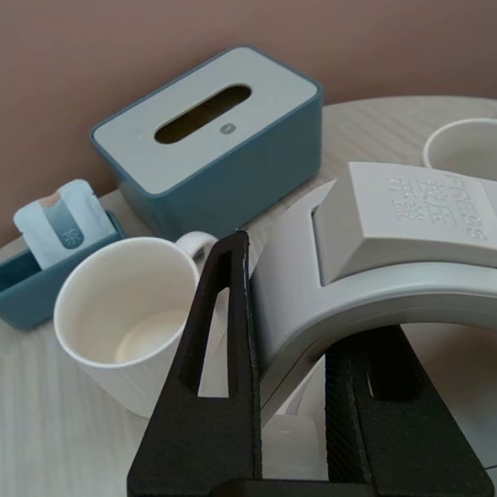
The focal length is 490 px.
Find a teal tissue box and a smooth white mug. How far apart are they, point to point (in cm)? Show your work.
Teal tissue box: pixel (213, 142), depth ≈ 38.3 cm
Smooth white mug: pixel (123, 322), depth ≈ 35.4 cm
Gap in the image plane ≈ 15.3 cm
Depth gap = 38.3 - 35.4 = 2.9 cm
Distance = √(gap in the image plane² + depth gap²) = √(15.3² + 2.9²) = 15.6 cm
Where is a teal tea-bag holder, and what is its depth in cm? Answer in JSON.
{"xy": [26, 286], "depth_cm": 38.2}
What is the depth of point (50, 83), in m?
0.399
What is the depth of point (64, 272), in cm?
39.1
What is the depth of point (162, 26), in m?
0.408
